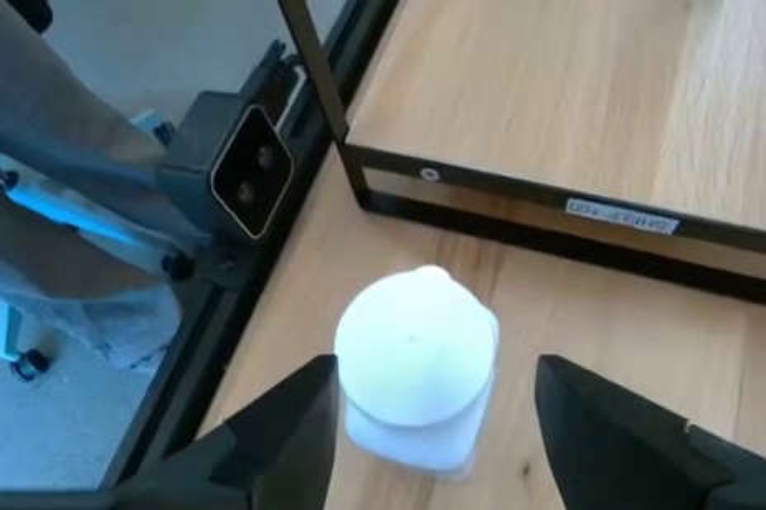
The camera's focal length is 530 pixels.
Teleop check — nudging the hand 3cm forward, would it still be short of the white-capped bottle? Answer in JSON. -> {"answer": false}
